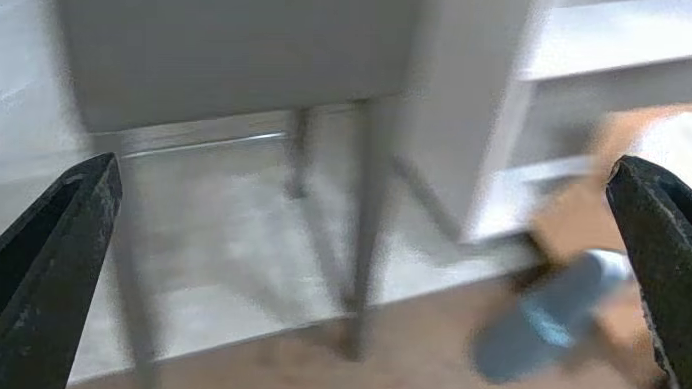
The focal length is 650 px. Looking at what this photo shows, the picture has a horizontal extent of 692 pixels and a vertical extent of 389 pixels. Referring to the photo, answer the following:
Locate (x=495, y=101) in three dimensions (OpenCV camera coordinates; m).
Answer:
(0.230, -0.144, 1.011)

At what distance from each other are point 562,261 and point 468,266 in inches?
8.10

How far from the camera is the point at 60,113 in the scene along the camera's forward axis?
58.78 inches

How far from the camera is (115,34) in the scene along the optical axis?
0.574 m

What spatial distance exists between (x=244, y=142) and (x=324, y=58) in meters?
0.847

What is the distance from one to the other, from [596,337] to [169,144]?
3.161 ft

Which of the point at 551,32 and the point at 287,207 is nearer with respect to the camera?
the point at 551,32

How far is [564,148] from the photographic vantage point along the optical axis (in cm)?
140.4

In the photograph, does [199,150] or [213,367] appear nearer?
[213,367]

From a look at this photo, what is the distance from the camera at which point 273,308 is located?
3.764 ft

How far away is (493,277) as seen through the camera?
4.132 ft

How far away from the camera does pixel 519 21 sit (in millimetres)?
921

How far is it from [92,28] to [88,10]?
18mm

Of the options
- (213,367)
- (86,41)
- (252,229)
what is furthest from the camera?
(252,229)

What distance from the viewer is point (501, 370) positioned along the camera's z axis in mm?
1062

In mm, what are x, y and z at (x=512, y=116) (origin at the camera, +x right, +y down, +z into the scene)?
(254, -120, 1004)

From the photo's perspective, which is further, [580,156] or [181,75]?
[580,156]

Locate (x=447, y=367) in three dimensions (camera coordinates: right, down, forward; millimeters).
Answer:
(169, 290, 1093)

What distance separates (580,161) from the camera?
54.06 inches

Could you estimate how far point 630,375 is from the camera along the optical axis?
3.663ft

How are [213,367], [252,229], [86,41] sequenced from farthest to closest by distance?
[252,229] → [213,367] → [86,41]

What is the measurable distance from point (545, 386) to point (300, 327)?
0.421m

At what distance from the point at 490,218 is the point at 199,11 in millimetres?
761
